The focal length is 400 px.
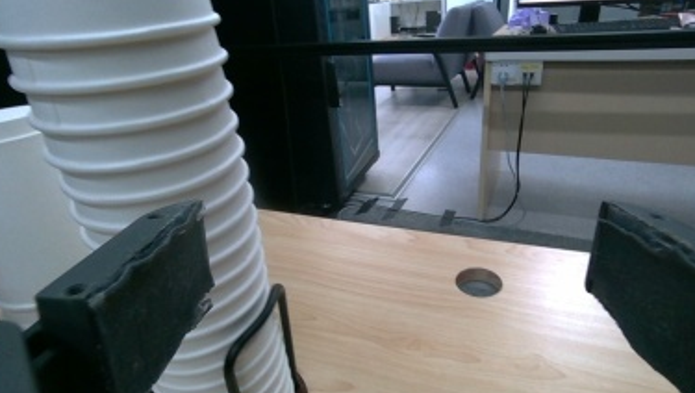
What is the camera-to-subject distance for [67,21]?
0.144 m

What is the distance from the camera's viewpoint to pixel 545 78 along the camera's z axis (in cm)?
140.0

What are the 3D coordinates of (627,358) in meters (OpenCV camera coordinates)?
(0.237, 0.137, 0.329)

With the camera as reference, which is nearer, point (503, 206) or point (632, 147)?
point (632, 147)

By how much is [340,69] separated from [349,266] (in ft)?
4.510

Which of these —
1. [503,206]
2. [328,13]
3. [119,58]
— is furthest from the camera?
[503,206]

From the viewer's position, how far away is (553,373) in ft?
1.069

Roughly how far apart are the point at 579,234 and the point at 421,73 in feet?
6.793

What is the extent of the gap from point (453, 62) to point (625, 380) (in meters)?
3.388

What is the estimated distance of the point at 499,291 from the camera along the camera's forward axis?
41.9cm

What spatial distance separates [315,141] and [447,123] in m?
1.643

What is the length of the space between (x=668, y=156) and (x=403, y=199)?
1.085 meters

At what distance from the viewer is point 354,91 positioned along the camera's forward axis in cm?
192.1

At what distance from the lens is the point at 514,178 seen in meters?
1.845

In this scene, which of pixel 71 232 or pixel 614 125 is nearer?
pixel 71 232

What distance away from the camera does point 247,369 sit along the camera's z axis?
24.7 centimetres

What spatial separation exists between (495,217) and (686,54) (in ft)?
2.880

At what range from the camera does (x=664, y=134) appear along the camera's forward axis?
4.359ft

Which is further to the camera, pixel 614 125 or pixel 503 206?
pixel 503 206

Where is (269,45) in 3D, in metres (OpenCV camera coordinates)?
(-0.265, -0.518, 1.383)

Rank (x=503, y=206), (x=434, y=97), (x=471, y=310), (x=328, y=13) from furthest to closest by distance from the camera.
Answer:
1. (x=434, y=97)
2. (x=503, y=206)
3. (x=328, y=13)
4. (x=471, y=310)

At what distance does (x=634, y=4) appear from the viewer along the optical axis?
4.852 feet

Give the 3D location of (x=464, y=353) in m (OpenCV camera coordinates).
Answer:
(0.104, 0.139, 0.355)
